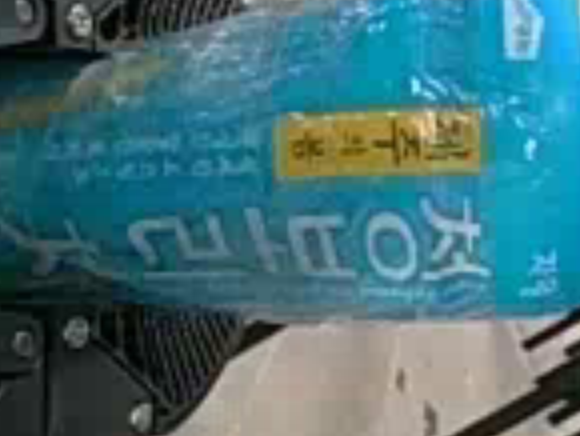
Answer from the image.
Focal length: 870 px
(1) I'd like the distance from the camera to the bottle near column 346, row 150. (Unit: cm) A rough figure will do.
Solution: 12cm
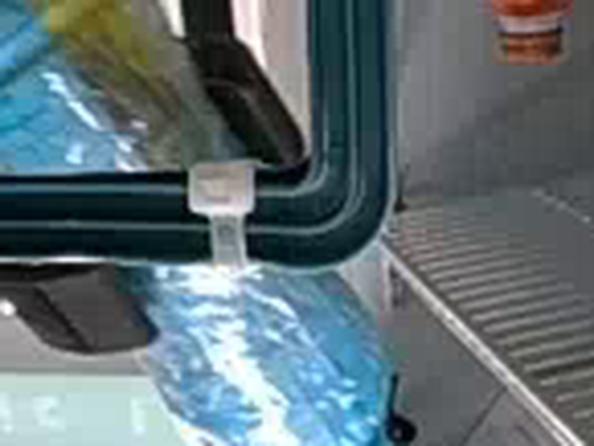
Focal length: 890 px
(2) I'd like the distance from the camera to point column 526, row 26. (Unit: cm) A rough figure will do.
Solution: 57cm
